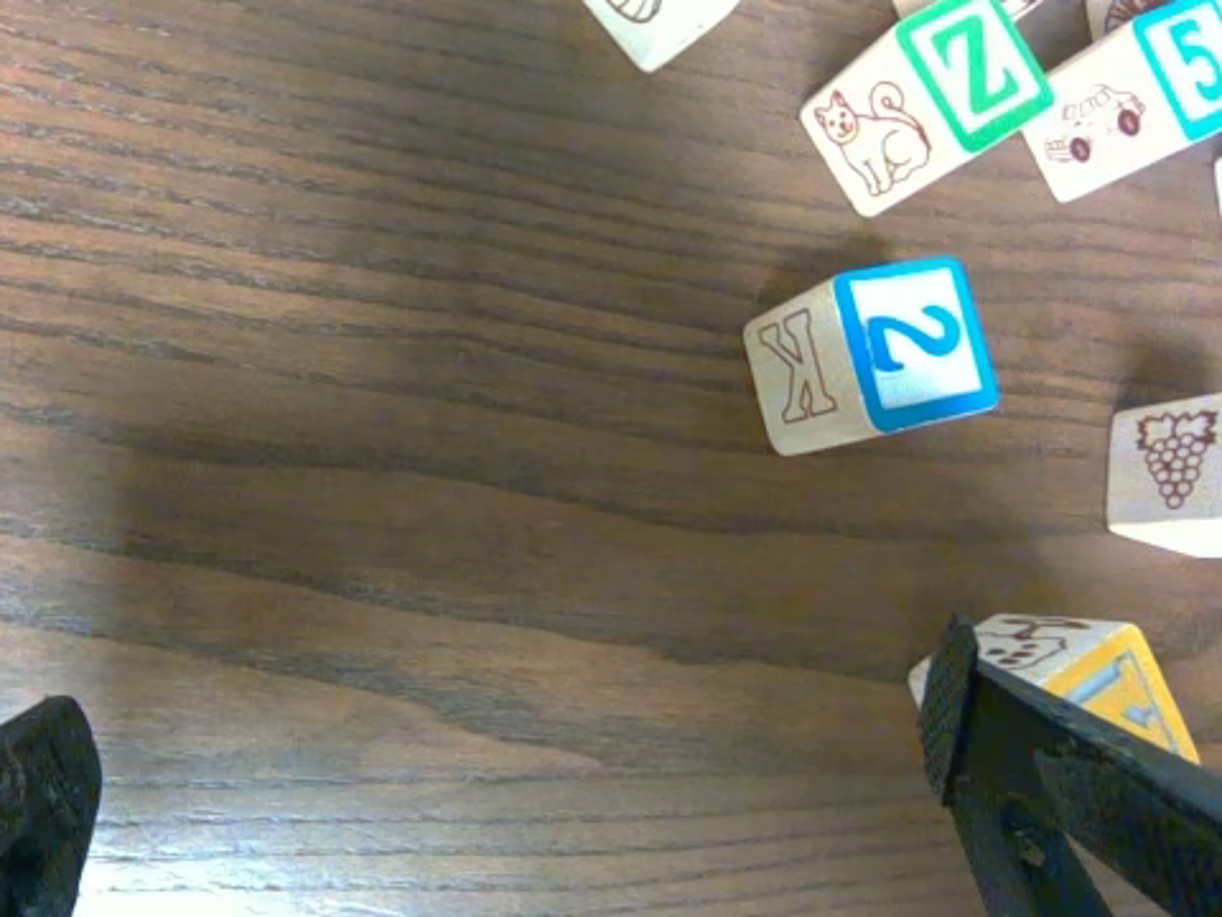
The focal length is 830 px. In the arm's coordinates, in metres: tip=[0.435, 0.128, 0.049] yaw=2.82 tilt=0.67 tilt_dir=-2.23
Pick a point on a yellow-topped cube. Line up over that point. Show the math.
Yellow-topped cube: pixel (1073, 676)
Spot straight below the gripper: (411, 709)
Gap right in the picture ≈ 0.117 m
Gap up in the picture ≈ 0.007 m
Picture right, in the arm's axes = (cos(yaw), sin(yaw)) = (cos(2.82), sin(2.82)) = (-0.949, 0.316)
Picture up, in the arm's axes = (-sin(yaw), cos(yaw)) = (-0.316, -0.949)
Move = gap right · picture right + gap up · picture up = 0.117 · (-0.949, 0.316) + 0.007 · (-0.316, -0.949) = (-0.113, 0.030) m
Goal = tip + move = (0.435, 0.128) + (-0.113, 0.030) = (0.322, 0.158) m
Distance to move = √((-0.113)² + 0.030²) = 0.117 m
Lined up already (within 0.02 m)? 0.117 ≥ 0.02, so no
